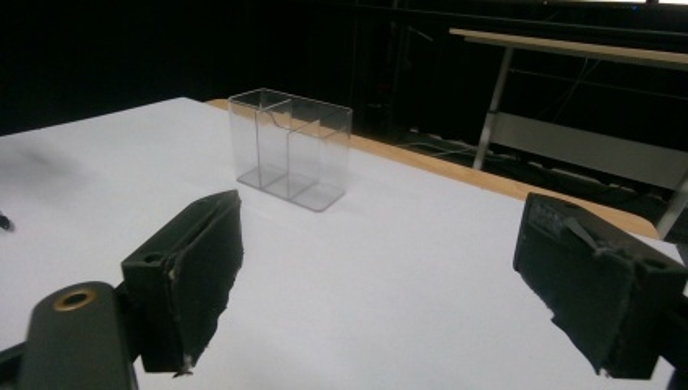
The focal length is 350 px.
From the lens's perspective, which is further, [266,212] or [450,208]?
[450,208]

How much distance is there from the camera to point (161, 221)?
34.8 centimetres

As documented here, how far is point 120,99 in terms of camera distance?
99.3 cm

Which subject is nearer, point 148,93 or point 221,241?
point 221,241

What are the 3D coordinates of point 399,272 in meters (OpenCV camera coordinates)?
(0.049, 0.067, 0.307)

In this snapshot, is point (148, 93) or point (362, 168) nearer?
point (362, 168)

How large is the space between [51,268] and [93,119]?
0.38m

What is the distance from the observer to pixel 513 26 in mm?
952

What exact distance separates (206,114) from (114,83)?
53.4 centimetres

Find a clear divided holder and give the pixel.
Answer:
(291, 148)

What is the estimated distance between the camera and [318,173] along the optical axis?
0.35m

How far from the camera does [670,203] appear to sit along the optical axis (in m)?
1.32

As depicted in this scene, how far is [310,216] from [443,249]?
13.8cm

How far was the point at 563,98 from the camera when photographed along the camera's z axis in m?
1.65

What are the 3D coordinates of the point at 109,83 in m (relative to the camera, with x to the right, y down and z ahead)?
(-0.635, -0.301, 0.950)

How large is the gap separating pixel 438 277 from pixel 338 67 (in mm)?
1313

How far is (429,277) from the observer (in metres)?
0.30

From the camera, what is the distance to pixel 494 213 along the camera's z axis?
1.306 feet
